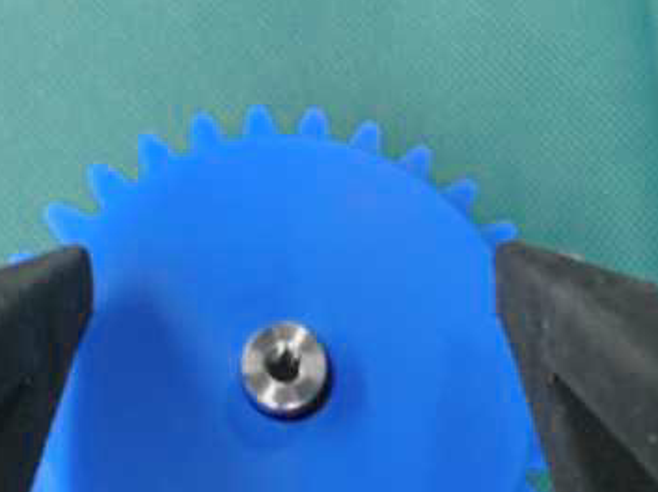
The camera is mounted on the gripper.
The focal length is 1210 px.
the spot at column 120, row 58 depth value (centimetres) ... 22.6
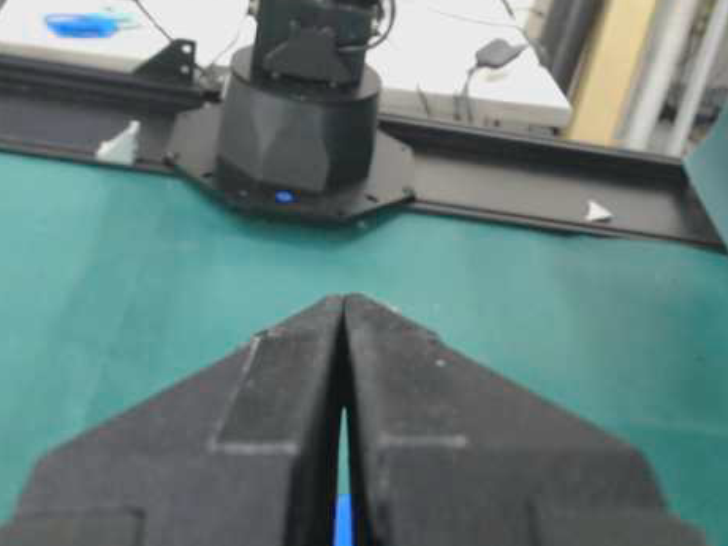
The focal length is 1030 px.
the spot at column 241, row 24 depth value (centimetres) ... 123.0
